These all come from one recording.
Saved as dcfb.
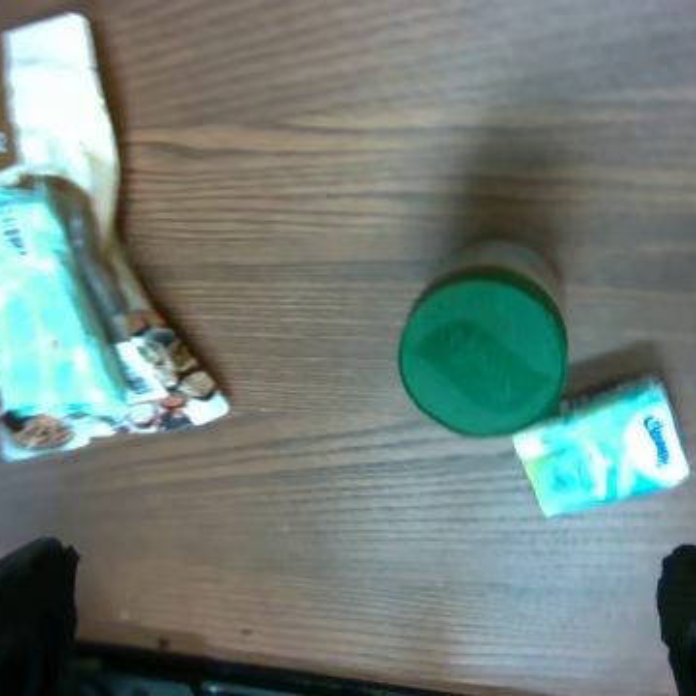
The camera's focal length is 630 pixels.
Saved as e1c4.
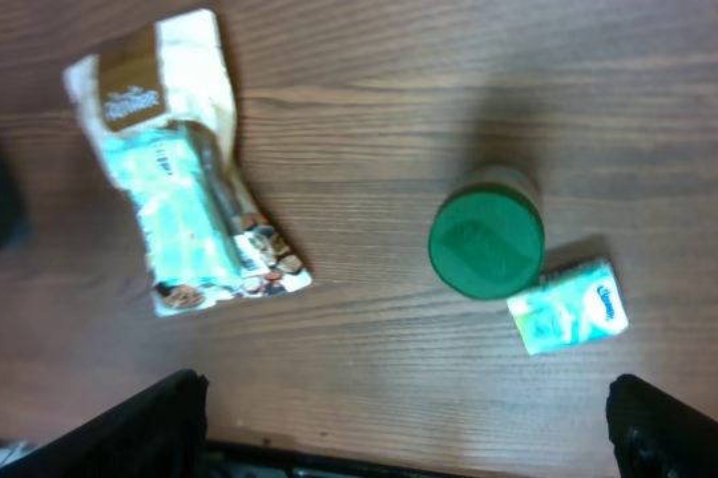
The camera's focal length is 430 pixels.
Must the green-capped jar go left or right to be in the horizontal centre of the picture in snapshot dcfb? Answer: Left.
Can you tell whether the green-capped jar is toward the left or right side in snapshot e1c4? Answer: Right.
